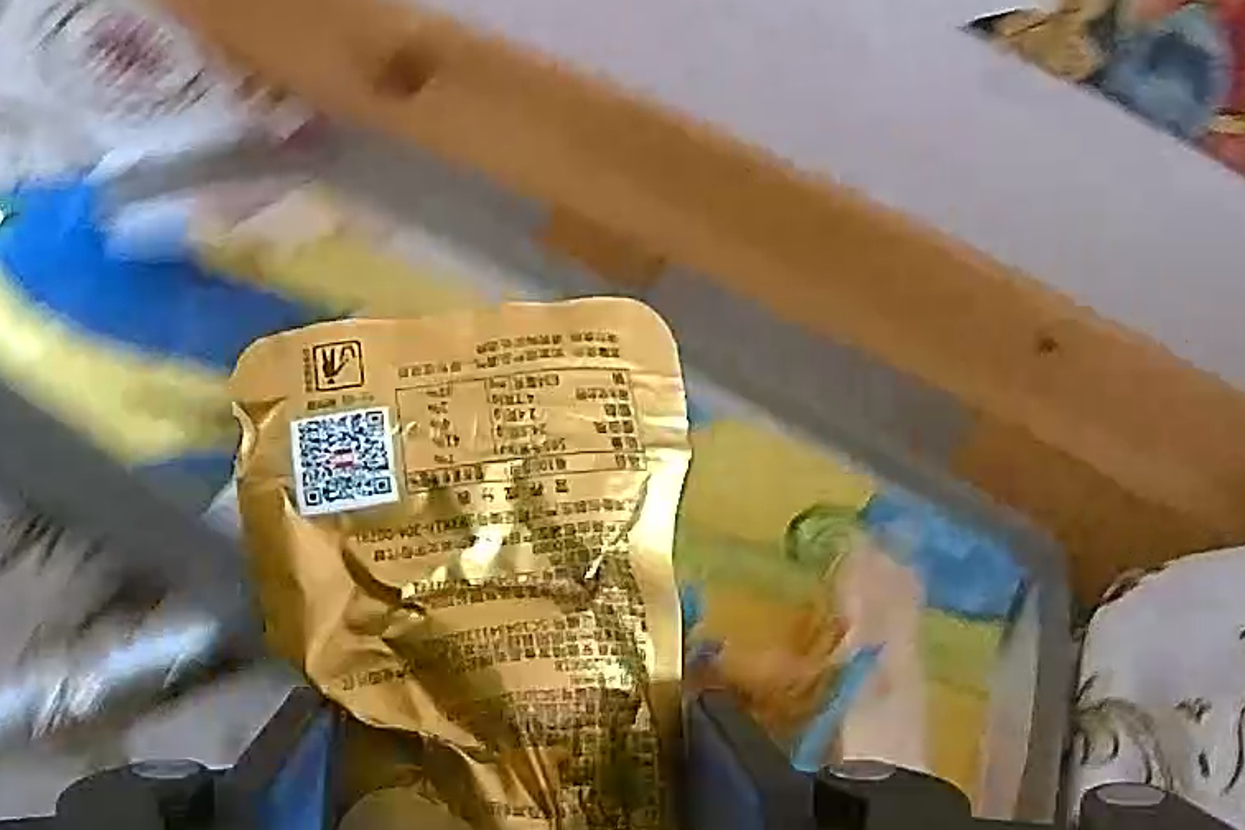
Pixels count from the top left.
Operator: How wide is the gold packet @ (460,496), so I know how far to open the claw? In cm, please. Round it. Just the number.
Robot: 5
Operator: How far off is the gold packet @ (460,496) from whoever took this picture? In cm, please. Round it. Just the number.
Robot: 14
